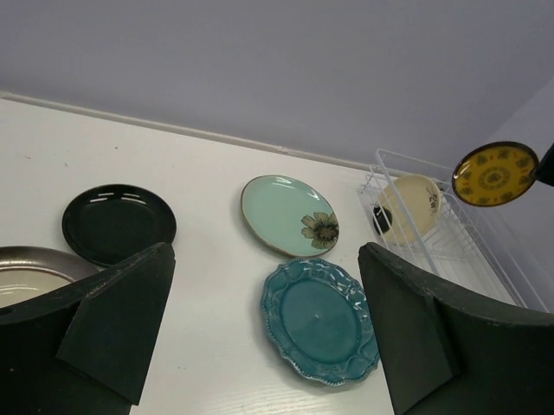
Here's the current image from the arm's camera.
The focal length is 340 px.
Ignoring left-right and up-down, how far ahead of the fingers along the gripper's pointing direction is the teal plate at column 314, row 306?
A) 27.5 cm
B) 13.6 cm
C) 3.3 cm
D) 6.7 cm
B) 13.6 cm

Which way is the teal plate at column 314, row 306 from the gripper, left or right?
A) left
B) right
B) right

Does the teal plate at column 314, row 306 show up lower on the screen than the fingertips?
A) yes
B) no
A) yes

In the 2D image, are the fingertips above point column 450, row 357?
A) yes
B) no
A) yes

